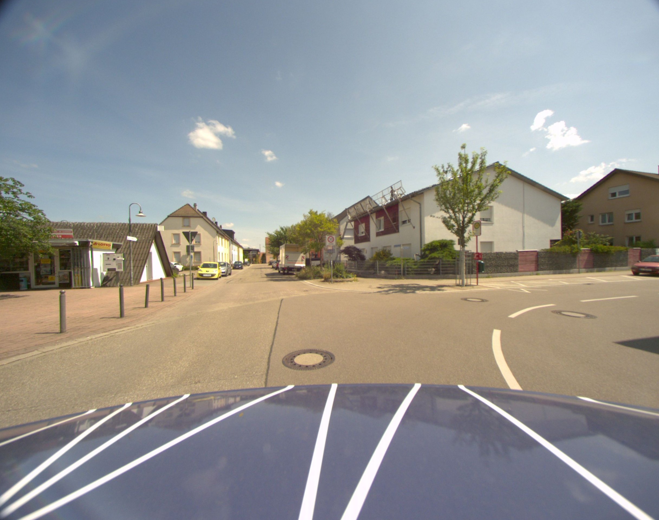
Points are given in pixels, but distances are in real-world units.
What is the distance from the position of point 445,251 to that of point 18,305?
2119cm

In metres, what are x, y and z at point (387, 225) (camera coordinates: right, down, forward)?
(5.55, -3.22, 23.18)

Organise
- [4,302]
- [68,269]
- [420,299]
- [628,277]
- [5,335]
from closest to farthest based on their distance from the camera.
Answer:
1. [5,335]
2. [420,299]
3. [4,302]
4. [68,269]
5. [628,277]

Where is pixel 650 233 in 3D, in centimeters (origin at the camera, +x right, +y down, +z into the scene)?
(3233, -267, 2405)

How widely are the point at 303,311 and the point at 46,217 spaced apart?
481 inches

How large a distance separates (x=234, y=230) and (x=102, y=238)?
50.1 metres

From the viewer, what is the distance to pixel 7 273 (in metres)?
13.8

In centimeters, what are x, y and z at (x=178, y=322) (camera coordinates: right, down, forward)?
(-399, 165, 661)

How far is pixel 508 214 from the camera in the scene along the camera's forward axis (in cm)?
1979

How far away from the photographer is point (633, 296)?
9483mm

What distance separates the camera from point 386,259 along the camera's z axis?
1954 centimetres

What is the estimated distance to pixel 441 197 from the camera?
1101cm

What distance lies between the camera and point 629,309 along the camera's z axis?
7.40 meters

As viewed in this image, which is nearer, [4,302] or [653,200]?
[4,302]

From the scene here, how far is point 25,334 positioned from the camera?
592cm

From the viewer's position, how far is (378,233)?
25.2 metres

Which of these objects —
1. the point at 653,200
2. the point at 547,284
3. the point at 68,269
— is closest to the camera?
the point at 547,284

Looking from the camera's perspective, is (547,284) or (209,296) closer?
(209,296)

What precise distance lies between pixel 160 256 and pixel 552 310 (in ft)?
76.6

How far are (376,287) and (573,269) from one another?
646 inches

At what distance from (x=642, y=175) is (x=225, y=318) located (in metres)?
40.2

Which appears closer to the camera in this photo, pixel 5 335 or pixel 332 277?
pixel 5 335

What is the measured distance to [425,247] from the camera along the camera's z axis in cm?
1717
